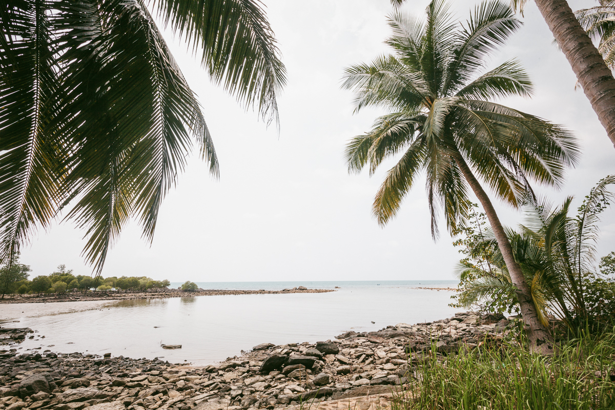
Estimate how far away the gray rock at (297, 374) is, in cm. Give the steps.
Edges: (288, 377), (306, 370)
True span ≈ 36.0 cm
Span in pixels = √((306 - 288)² + (377 - 370)²) = 19 px
Focal length ≈ 260 px
Depth = focal length · true span / span in pixels = 260 · 36.0 / 19 = 492.6 cm
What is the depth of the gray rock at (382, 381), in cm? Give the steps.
Edges: (370, 381), (395, 380)
True span ≈ 36.2 cm
Span in pixels = √((395 - 370)² + (381 - 380)²) = 25 px
Depth = focal length · true span / span in pixels = 260 · 36.2 / 25 = 376.5 cm
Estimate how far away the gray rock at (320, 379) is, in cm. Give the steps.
Edges: (312, 381), (329, 381)
True span ≈ 28.4 cm
Span in pixels = 329 - 312 = 17 px
Depth = focal length · true span / span in pixels = 260 · 28.4 / 17 = 434.4 cm
